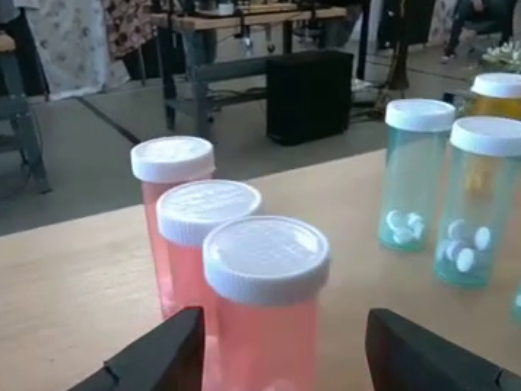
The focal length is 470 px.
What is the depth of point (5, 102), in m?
2.435
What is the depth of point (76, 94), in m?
4.759
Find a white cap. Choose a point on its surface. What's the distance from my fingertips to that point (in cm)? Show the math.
Where the fingertips would meet: at (294, 331), depth ≈ 11.0 cm
White cap: at (266, 251), depth ≈ 9.8 cm
Ahead = object depth - fingertip depth = 9.8 - 11.0 = -1.2 cm
Right of the fingertips ≈ -0.7 cm
Down from the fingertips ≈ -1.9 cm
Distance = sqrt(ahead^2 + right^2 + down^2) = sqrt((-1.2)^2 + (-0.7)^2 + (-1.9)^2) = 2.4 cm
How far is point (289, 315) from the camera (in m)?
0.093
